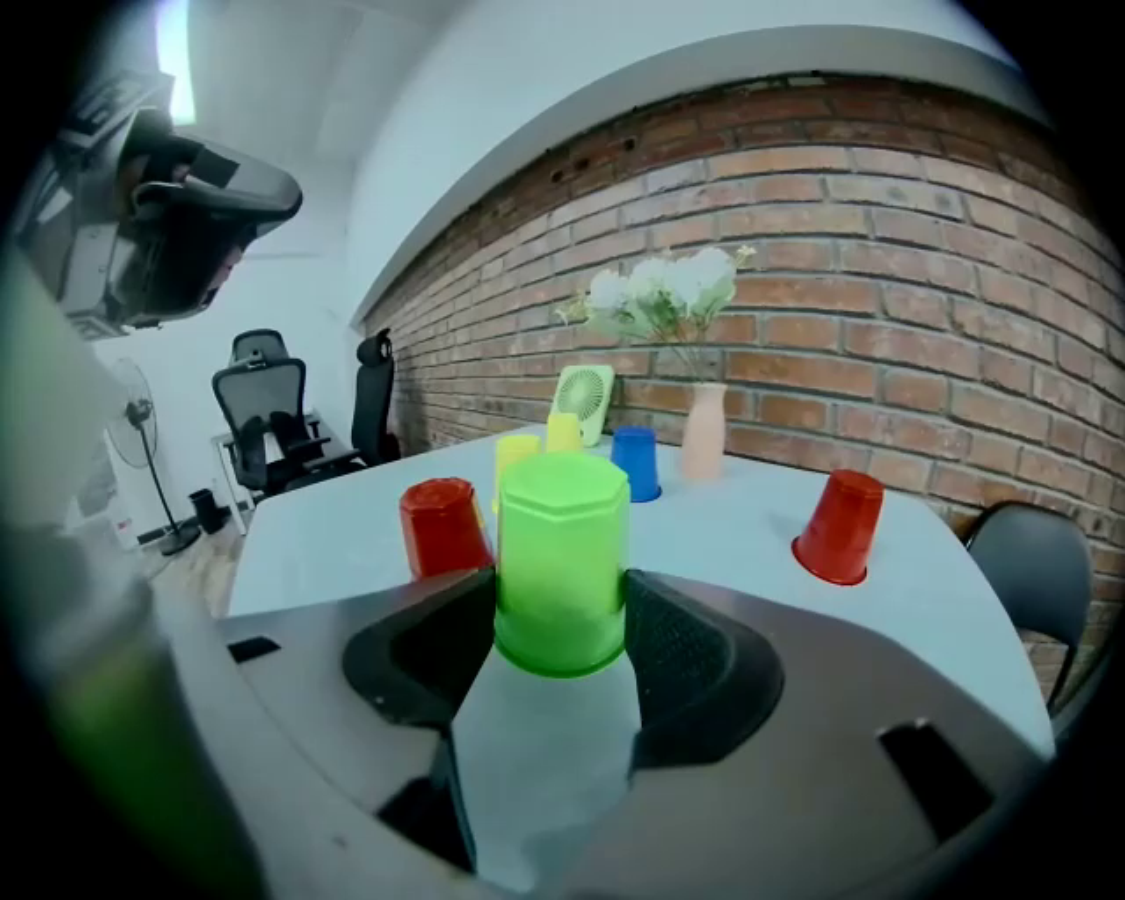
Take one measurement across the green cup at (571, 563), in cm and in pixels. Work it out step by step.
Physical size ~ 4.4 cm
Opposite edges: (497, 562), (624, 564)
Apparent size = sqrt((624 - 497)**2 + (564 - 562)**2) = 127 px
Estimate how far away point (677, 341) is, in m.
0.42
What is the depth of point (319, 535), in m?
0.22
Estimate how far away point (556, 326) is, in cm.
58.3
